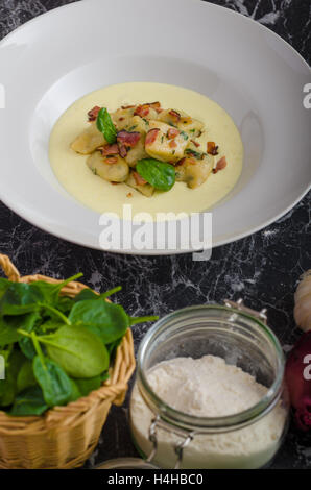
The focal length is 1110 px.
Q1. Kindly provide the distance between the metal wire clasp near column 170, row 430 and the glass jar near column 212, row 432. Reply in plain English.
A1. That's roughly 30 millimeters.

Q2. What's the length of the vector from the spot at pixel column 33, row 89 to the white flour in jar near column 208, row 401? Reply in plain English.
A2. It comes to 420 millimeters.

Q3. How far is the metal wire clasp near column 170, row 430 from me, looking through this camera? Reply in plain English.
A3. Approximately 733 millimeters.

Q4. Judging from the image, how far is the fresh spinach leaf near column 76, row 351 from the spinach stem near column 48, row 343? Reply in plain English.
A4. Approximately 19 millimeters.

